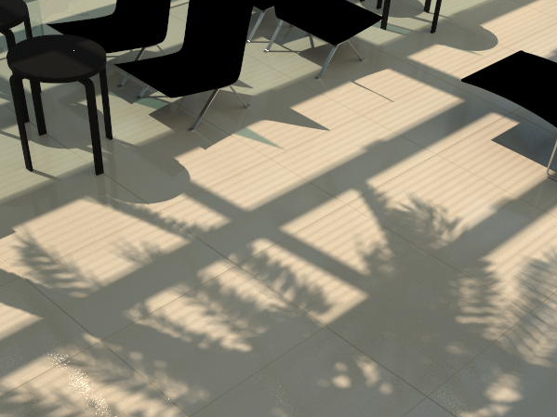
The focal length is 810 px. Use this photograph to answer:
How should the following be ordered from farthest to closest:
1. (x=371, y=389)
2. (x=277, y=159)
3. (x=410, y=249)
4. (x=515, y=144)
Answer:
(x=515, y=144), (x=277, y=159), (x=410, y=249), (x=371, y=389)

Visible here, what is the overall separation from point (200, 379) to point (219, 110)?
10.4ft

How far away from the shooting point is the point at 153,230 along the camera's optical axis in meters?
5.84

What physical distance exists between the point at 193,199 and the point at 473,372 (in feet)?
8.17

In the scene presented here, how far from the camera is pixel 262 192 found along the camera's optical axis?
633 cm

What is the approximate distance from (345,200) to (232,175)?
0.90m

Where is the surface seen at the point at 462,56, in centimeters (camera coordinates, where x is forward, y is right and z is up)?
(856, 184, 148)

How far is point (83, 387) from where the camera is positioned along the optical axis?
4563mm

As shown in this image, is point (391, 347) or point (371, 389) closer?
point (371, 389)

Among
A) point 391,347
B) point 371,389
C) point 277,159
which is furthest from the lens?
point 277,159

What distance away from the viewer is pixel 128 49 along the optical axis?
7.42m

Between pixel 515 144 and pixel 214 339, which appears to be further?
pixel 515 144

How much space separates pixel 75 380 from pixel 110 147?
2548 millimetres

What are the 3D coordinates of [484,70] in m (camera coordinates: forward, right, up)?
(7.27, 1.76, 1.14)

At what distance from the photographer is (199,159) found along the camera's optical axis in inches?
262

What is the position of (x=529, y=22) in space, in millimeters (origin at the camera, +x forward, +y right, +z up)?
(9377, 2727, 1964)

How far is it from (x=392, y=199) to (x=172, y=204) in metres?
1.67

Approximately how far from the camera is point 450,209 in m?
6.31

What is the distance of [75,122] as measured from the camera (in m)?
6.98

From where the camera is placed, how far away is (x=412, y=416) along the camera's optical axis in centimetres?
452

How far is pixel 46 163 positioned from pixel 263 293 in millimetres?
2166

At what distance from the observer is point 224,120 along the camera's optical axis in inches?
283

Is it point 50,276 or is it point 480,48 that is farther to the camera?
point 480,48
